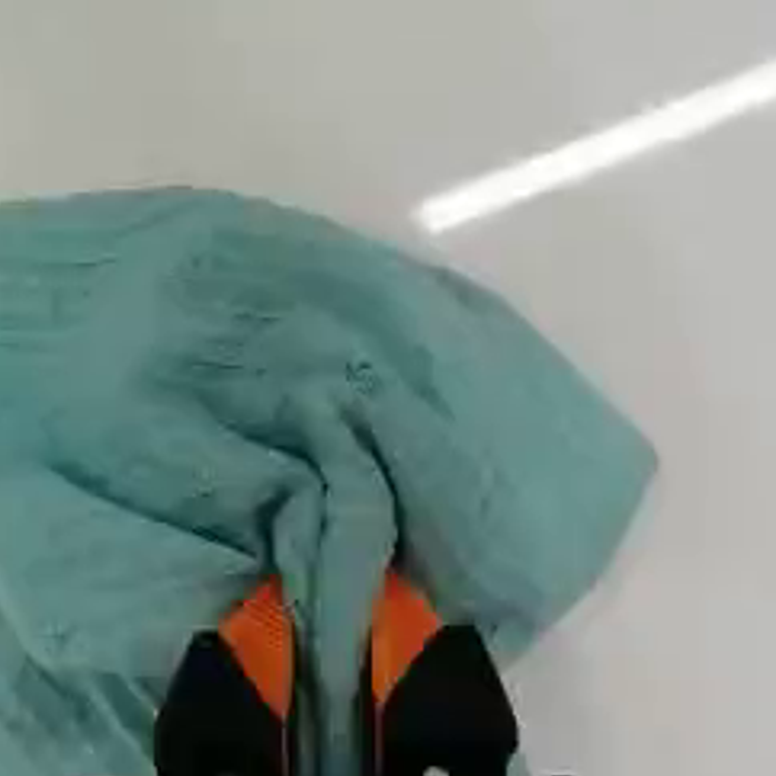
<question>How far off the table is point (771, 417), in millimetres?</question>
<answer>0</answer>
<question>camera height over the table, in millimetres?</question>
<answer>220</answer>
